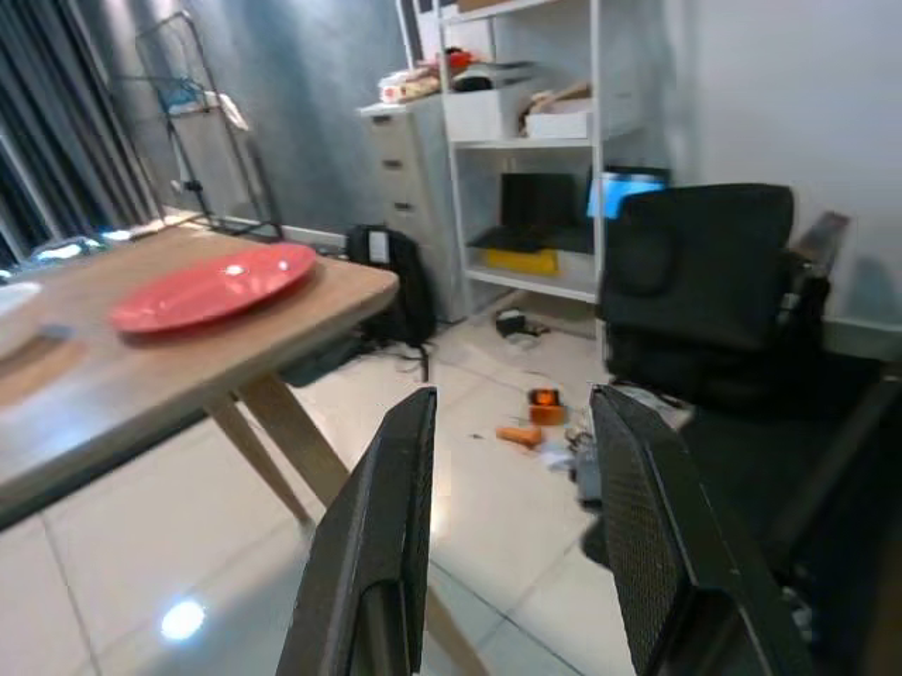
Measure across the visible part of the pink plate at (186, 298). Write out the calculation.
Physical span ≈ 20.5 cm
Edges: (112, 320), (316, 260)
Span in pixels = √((316 - 112)² + (320 - 260)²) = 213 px
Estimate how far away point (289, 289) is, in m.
0.574
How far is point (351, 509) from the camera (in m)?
0.075
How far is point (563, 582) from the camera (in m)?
0.983
